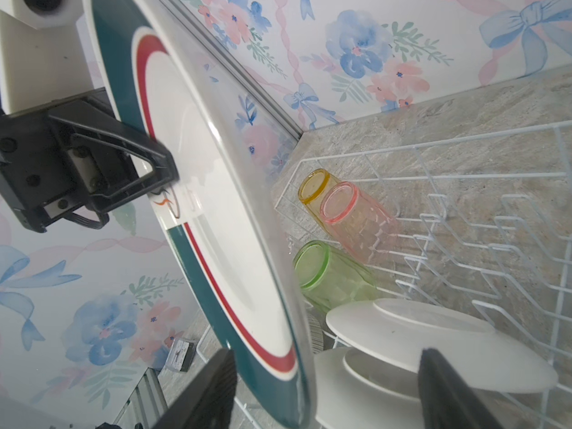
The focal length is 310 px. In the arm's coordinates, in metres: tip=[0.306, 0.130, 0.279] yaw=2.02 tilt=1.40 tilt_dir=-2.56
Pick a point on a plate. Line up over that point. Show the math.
Plate: pixel (390, 328)
Where the gripper would land: (323, 365)
Error right in the picture ≈ -0.031 m, ignoring height (the point only appears right of the landing spot because of the viewpoint)
Error up in the picture ≈ 0.068 m
Picture right, in the arm's axes = (cos(yaw), sin(yaw)) = (cos(2.02), sin(2.02)) = (-0.434, 0.901)
Picture up, in the arm's axes = (-sin(yaw), cos(yaw)) = (-0.901, -0.434)
Move = error right · picture right + error up · picture up = -0.031 · (-0.434, 0.901) + 0.068 · (-0.901, -0.434) = (-0.048, -0.057) m
New position = tip + move = (0.306, 0.130) + (-0.048, -0.057) = (0.258, 0.073) m
Length of the move = √((-0.048)² + (-0.057)²) = 0.075 m
Lined up to begin with (within 0.02 m)? 0.075 ≥ 0.02, so no
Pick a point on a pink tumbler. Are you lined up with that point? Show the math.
Pink tumbler: pixel (360, 222)
Where the gripper would land: (323, 365)
Error right in the picture ≈ -0.075 m, ignoring height (the point only appears right of the landing spot because of the viewpoint)
Error up in the picture ≈ 0.240 m
Picture right, in the arm's axes = (cos(yaw), sin(yaw)) = (cos(2.02), sin(2.02)) = (-0.434, 0.901)
Picture up, in the arm's axes = (-sin(yaw), cos(yaw)) = (-0.901, -0.434)
Move = error right · picture right + error up · picture up = -0.075 · (-0.434, 0.901) + 0.240 · (-0.901, -0.434) = (-0.184, -0.172) m
New position = tip + move = (0.306, 0.130) + (-0.184, -0.172) = (0.122, -0.042) m
Length of the move = √((-0.184)² + (-0.172)²) = 0.252 m
Lined up (within 0.02 m)? 0.252 ≥ 0.02, so no
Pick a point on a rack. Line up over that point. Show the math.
Rack: pixel (521, 208)
Where the gripper would land: (323, 365)
Error right in the picture ≈ 0.093 m
Error up in the picture ≈ 0.223 m
Picture right, in the arm's axes = (cos(yaw), sin(yaw)) = (cos(2.02), sin(2.02)) = (-0.434, 0.901)
Picture up, in the arm's axes = (-sin(yaw), cos(yaw)) = (-0.901, -0.434)
Move = error right · picture right + error up · picture up = 0.093 · (-0.434, 0.901) + 0.223 · (-0.901, -0.434) = (-0.241, -0.013) m
New position = tip + move = (0.306, 0.130) + (-0.241, -0.013) = (0.065, 0.117) m
Length of the move = √((-0.241)² + (-0.013)²) = 0.241 m
Lined up to begin with (within 0.02 m)? 0.241 ≥ 0.02, so no
